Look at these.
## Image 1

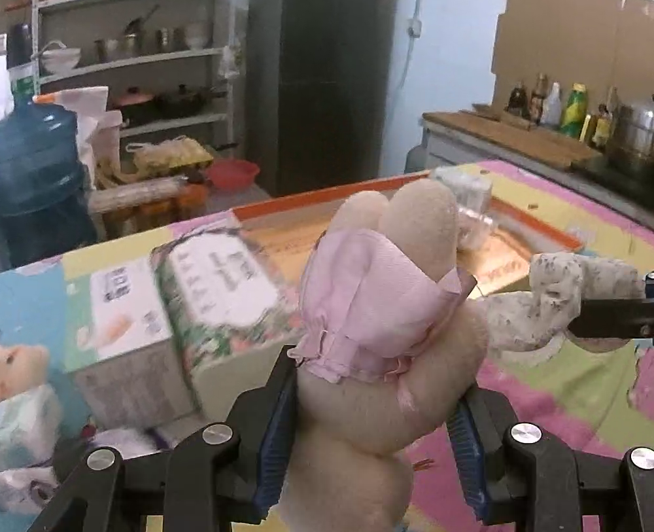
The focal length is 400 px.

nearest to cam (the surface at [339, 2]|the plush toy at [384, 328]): the plush toy at [384, 328]
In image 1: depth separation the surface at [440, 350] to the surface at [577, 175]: 33 in
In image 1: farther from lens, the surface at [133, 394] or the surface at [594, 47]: the surface at [594, 47]
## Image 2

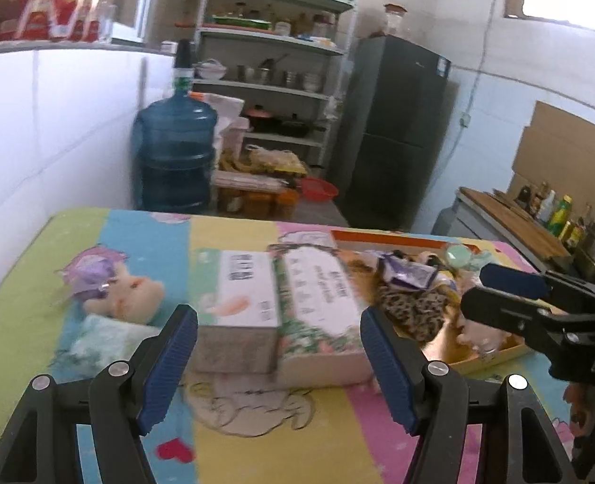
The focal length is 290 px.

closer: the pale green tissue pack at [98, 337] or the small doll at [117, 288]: the pale green tissue pack
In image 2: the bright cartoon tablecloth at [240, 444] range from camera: 7 in
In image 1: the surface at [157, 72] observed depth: 75 in
